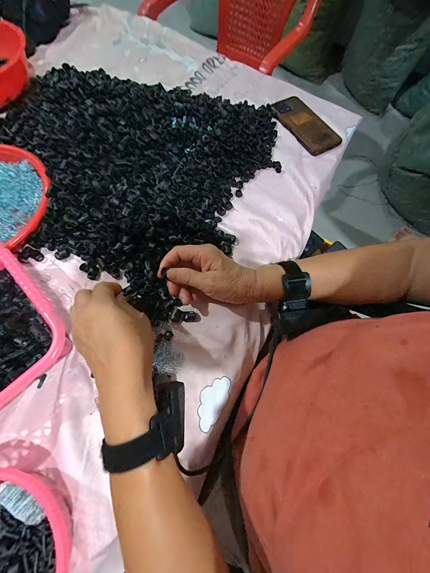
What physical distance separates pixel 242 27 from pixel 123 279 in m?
1.033

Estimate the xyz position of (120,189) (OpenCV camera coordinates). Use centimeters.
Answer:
(-14.5, -15.0, 35.0)

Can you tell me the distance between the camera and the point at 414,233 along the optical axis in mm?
998

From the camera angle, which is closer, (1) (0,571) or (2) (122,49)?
(1) (0,571)

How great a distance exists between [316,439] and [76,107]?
0.610 meters

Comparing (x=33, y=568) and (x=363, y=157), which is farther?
(x=363, y=157)

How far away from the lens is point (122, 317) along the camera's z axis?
0.231 m

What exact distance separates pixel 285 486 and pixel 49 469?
275 millimetres

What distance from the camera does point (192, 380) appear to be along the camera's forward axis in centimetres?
30.9

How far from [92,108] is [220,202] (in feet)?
0.933

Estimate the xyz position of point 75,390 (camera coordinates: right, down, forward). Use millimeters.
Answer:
(-181, 134, 294)

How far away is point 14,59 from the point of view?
1.529 feet

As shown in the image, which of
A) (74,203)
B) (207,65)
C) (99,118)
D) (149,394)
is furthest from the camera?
(207,65)

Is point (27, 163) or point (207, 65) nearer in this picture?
point (27, 163)

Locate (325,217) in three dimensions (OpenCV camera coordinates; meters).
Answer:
(0.515, -0.319, 1.056)

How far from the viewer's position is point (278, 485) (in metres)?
0.223

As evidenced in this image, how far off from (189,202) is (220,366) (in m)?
0.268

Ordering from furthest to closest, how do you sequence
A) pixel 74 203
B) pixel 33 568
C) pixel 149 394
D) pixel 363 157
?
pixel 363 157
pixel 74 203
pixel 33 568
pixel 149 394

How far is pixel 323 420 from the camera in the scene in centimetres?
21.4

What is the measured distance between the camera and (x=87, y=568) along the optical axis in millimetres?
246

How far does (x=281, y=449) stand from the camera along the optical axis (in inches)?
9.20

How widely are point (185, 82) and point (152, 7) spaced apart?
371mm

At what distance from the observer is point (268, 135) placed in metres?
0.456
